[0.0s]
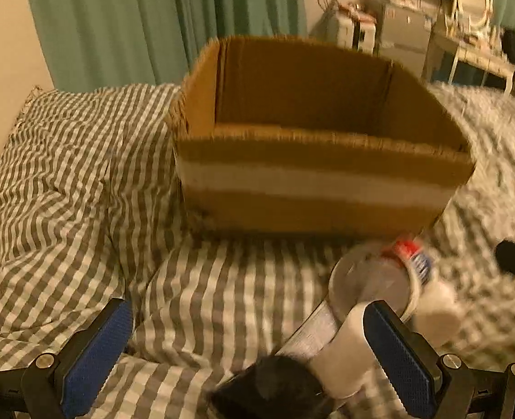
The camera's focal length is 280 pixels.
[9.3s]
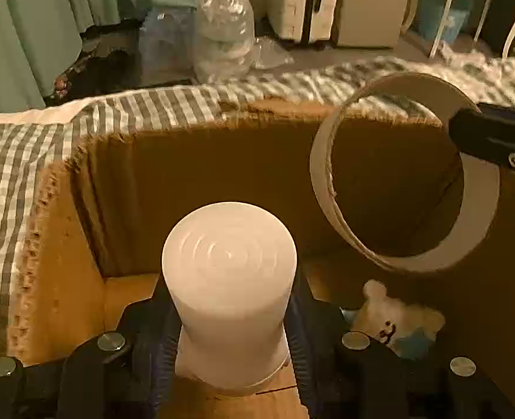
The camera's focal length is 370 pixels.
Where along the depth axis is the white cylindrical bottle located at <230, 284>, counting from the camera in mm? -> around 98 millimeters
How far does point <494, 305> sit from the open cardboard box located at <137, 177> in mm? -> around 246 millimeters
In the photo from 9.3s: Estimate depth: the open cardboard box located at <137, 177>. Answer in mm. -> around 186 millimeters
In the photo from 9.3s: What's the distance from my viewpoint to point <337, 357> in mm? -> around 83 millimeters
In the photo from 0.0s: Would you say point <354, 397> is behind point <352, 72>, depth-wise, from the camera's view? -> nope
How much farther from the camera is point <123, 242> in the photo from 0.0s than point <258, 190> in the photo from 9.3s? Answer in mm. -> 65 millimeters
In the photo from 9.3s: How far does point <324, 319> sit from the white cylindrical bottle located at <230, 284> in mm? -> around 28 millimeters
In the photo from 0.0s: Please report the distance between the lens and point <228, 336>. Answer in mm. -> around 215 millimeters
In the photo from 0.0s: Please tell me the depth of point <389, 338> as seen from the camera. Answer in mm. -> around 86 millimeters
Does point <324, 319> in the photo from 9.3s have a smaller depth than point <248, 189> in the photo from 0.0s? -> yep
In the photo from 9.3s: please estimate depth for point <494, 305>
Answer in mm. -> around 210 millimeters
